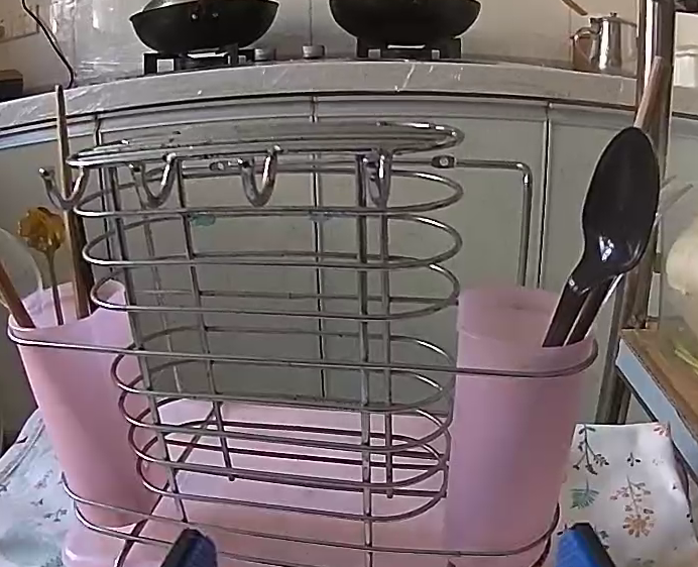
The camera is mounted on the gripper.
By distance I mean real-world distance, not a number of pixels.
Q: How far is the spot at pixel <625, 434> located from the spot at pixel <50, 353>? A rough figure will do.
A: 37 centimetres
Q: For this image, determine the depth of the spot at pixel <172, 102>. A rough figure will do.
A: 101 centimetres
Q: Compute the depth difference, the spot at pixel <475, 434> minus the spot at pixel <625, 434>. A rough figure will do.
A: -17 centimetres
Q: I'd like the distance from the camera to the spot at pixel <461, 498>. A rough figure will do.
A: 25 centimetres
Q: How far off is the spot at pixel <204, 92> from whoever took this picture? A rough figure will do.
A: 100 centimetres
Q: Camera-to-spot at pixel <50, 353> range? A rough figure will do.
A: 26 centimetres
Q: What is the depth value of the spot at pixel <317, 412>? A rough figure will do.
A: 41 centimetres
